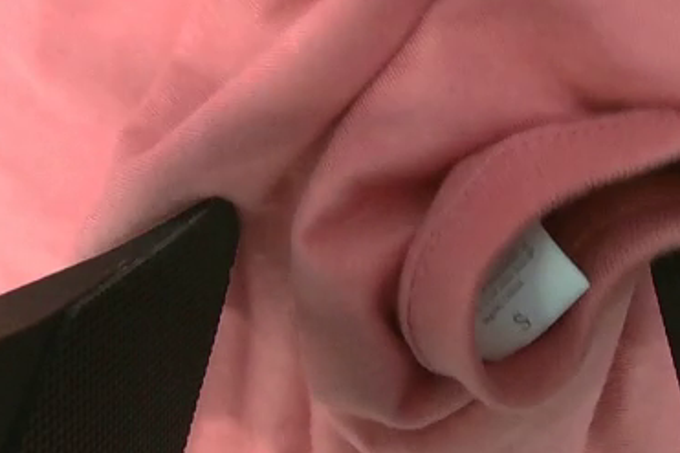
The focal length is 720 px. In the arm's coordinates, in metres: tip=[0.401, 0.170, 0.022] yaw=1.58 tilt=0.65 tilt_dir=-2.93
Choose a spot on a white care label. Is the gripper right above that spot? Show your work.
White care label: pixel (532, 287)
Spot straight below the gripper: (439, 212)
Error right in the image ≈ 0.020 m
Error up in the image ≈ -0.004 m
Image right, in the arm's axes = (cos(yaw), sin(yaw)) = (cos(1.58), sin(1.58)) = (-0.009, 1.000)
Image up, in the arm's axes = (-sin(yaw), cos(yaw)) = (-1.000, -0.009)
Move = error right × image right + error up × image up = 0.020 × (-0.009, 1.000) + (-0.004) × (-1.000, -0.009) = (0.004, 0.020) m
Target = tip + move = (0.401, 0.170) + (0.004, 0.020) = (0.405, 0.190) m
Distance to move = √(0.004² + 0.020²) = 0.02040 m
Lined up (within 0.02 m)? 0.02040 ≥ 0.02, so no
